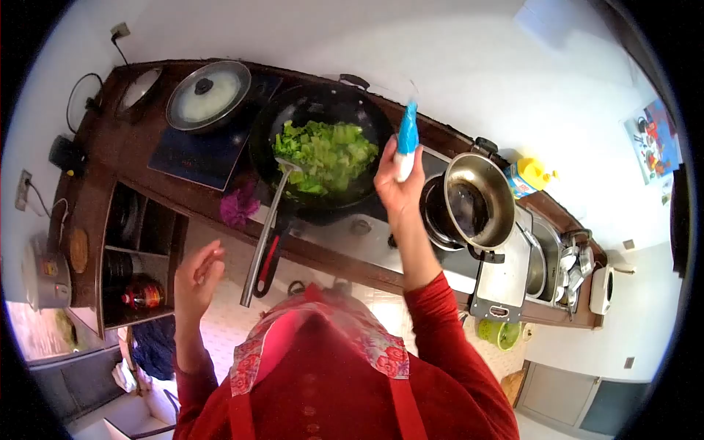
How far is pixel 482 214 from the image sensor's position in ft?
2.03

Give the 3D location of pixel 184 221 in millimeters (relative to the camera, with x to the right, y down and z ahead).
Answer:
(-928, 9, 1090)

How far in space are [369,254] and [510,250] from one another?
0.54 metres

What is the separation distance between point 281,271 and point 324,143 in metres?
1.05

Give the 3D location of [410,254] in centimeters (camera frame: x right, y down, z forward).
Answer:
(11.2, 5.8, 36.0)

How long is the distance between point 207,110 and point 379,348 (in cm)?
63.6

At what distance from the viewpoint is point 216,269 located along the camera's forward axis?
268 mm

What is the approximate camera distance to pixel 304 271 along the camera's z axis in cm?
145.0

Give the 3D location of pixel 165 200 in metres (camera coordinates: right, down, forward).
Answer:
(-0.553, -0.060, 0.540)

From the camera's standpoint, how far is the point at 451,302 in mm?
333

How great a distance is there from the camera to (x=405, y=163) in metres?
0.33

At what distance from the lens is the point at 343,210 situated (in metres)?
0.57

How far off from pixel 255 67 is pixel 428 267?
29.17 inches

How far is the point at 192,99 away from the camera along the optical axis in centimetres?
44.0

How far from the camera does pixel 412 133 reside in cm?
31.0

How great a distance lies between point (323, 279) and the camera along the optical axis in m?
1.43
